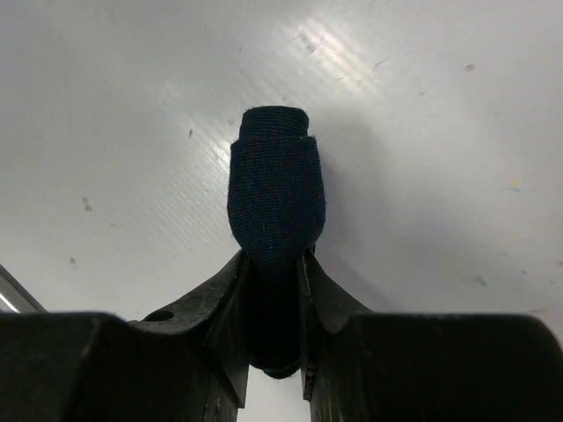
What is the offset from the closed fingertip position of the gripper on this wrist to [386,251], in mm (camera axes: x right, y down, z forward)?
(57, 3, 32)

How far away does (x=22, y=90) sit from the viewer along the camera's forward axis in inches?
8.18

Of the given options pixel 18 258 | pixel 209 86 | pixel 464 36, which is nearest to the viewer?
pixel 464 36

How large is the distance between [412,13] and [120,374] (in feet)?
0.595

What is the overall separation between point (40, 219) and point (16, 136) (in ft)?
0.176

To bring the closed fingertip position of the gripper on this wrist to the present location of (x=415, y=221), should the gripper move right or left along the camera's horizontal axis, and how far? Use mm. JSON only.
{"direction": "right", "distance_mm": 70}

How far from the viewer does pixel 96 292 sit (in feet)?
0.732

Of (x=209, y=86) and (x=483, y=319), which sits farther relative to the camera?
(x=209, y=86)

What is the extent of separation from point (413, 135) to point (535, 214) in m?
0.069

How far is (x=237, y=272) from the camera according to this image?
10.7 centimetres

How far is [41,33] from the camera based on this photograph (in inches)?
7.81

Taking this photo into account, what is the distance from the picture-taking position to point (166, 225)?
0.204 meters

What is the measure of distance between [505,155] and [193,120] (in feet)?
0.522

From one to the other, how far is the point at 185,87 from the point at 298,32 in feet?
0.219

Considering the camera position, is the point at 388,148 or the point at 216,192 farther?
the point at 216,192

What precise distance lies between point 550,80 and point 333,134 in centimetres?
9.9

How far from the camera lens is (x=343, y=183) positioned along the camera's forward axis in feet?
0.588

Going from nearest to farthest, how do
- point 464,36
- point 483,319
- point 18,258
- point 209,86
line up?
point 483,319 < point 464,36 < point 209,86 < point 18,258

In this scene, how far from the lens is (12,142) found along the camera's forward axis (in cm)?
21.6

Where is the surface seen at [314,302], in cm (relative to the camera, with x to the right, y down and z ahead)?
(0.6, 2.3, 8.4)

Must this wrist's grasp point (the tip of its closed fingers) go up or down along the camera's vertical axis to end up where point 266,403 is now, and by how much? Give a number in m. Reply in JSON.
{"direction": "down", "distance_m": 0.044}

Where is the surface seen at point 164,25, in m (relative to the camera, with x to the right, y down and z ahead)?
(-0.066, -0.099, 0.183)

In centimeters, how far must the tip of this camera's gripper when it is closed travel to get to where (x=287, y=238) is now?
3.1

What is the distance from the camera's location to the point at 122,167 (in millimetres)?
203

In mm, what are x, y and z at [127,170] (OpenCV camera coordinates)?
(-95, -23, 203)

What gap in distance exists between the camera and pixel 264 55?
176mm

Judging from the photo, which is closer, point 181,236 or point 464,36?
point 464,36
